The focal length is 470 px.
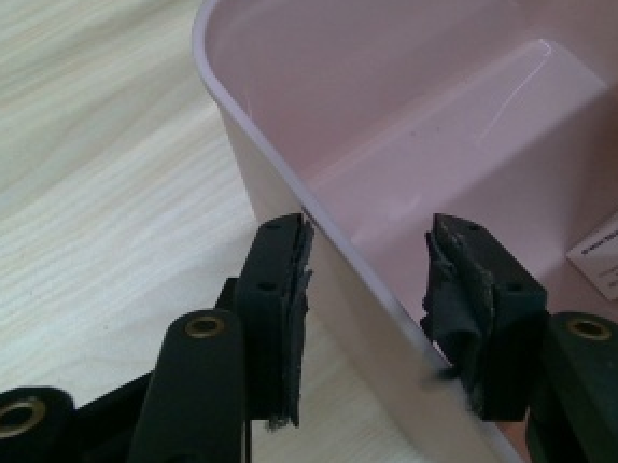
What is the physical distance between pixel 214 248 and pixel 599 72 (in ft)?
0.76

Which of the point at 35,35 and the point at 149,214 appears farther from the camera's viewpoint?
the point at 35,35

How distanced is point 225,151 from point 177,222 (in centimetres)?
4.4

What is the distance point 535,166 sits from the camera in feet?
0.78

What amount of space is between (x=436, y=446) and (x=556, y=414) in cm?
8.9

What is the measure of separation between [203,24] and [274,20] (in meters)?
0.03

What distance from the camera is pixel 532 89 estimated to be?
25.3 centimetres

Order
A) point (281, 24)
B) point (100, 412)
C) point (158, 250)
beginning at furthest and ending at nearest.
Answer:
point (158, 250), point (281, 24), point (100, 412)

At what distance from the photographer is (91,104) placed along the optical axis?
0.832ft

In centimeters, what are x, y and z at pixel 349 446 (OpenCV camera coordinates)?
(1.7, 9.0, 19.4)

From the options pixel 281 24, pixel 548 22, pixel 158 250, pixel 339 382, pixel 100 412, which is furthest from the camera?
pixel 548 22

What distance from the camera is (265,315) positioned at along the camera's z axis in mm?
72

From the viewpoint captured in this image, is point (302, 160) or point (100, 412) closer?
point (100, 412)

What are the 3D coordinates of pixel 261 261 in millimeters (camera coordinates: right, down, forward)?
(-8, 5, 81)

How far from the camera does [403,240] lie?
224 millimetres

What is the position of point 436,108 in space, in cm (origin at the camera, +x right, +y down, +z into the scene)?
(6.9, -6.6, 24.9)

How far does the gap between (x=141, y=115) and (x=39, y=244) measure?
8.2 centimetres

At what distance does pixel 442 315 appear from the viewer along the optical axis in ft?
0.25

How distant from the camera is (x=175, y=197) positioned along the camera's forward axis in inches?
9.22

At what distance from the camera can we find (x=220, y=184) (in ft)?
0.78

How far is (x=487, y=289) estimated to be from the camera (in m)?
0.07

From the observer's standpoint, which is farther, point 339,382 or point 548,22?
point 548,22

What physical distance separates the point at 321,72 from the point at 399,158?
0.08 meters
